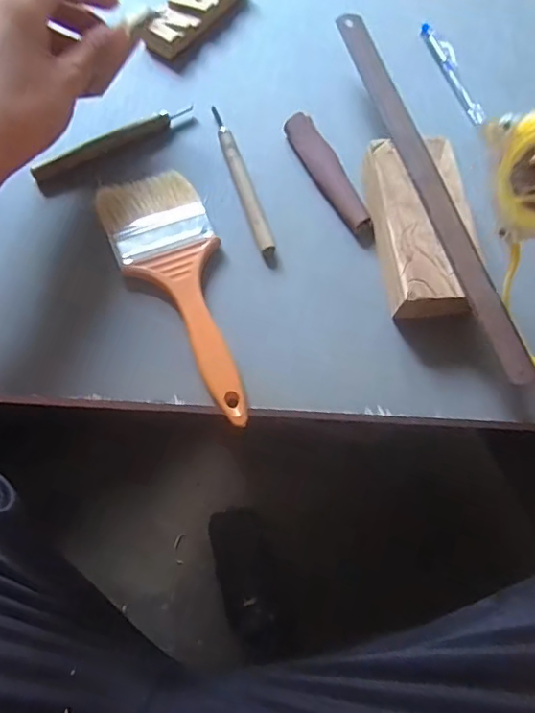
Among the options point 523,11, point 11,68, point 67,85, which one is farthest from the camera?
point 523,11

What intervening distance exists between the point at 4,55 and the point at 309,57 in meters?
0.256

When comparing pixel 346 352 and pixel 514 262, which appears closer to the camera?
pixel 514 262

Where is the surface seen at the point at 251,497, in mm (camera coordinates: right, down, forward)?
(-17, 147, 567)

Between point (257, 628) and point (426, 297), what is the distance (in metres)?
0.352

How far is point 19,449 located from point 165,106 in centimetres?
32.3

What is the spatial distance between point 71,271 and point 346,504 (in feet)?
1.177

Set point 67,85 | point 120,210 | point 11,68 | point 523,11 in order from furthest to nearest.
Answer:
1. point 523,11
2. point 120,210
3. point 67,85
4. point 11,68

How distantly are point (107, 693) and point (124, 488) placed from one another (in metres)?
0.195

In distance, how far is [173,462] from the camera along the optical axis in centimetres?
55.7

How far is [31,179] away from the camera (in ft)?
1.274

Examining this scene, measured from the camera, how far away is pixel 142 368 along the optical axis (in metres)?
0.343

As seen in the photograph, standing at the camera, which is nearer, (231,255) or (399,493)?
(231,255)

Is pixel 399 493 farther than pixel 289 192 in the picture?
Yes

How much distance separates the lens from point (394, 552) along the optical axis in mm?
540

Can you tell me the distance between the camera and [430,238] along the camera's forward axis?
13.90 inches

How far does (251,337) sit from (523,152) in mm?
188

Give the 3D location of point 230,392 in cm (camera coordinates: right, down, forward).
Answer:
(-2.2, 2.2, 32.9)

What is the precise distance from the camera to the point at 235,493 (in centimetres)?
56.6

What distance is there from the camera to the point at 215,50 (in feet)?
1.480

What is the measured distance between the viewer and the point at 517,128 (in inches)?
11.79

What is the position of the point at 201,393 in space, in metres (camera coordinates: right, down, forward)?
(-0.041, 0.023, 0.335)

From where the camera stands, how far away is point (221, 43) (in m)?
0.453
